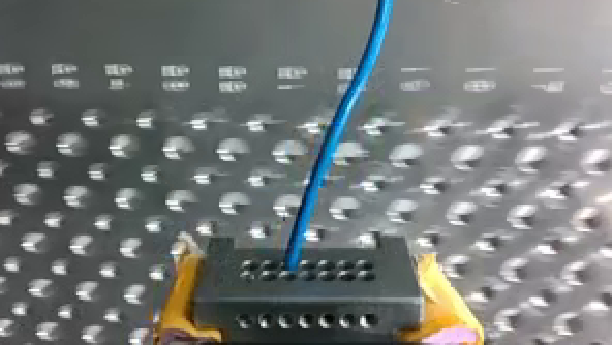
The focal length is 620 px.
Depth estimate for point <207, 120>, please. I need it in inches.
I'd say 8.5 in.
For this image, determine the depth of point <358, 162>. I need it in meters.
The camera is 0.212 m from point <358, 162>.
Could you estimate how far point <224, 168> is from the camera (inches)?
Looks like 8.6 in.
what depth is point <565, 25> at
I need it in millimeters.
Looks like 189 mm.
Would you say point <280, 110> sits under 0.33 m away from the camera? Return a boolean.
true
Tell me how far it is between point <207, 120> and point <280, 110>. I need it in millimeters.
About 26 mm.
